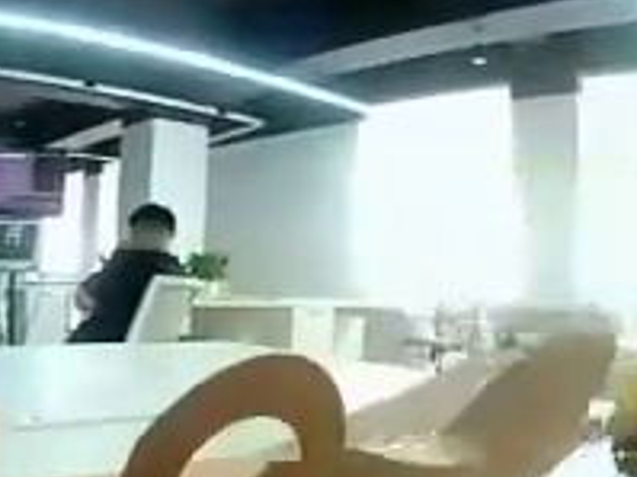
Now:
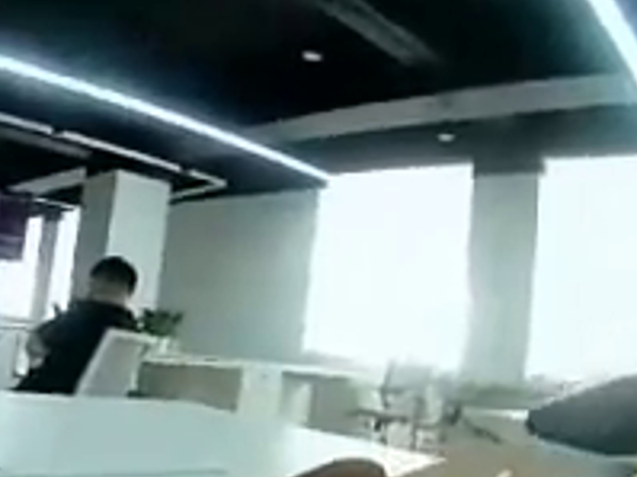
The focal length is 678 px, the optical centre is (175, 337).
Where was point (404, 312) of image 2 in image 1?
[452, 240]
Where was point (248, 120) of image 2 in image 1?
[279, 58]
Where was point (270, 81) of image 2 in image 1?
[298, 18]
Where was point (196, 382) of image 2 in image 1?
[249, 323]
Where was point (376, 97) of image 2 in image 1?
[406, 26]
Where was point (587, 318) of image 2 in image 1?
[636, 238]
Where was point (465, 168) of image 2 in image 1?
[502, 91]
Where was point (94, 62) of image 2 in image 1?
[118, 15]
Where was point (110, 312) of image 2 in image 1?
[154, 259]
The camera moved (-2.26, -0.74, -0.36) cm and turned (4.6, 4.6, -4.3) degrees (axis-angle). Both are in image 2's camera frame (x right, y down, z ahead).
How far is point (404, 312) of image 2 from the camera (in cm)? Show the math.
Same point in image 1: (452, 240)
Lens distortion: too large to triangulate
Estimated depth: about 482.0 cm
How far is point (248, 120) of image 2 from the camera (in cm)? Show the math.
Same point in image 1: (279, 58)
Lens distortion: too large to triangulate
Estimated depth: about 517.7 cm
